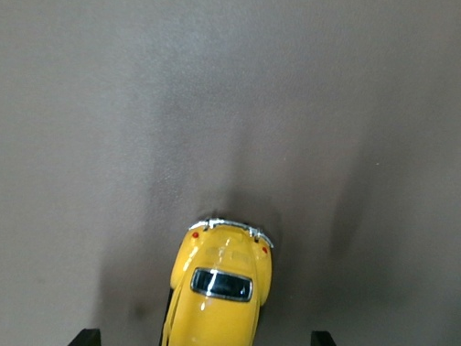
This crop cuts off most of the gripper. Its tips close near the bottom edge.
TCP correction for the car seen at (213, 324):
4 mm right, 17 mm up
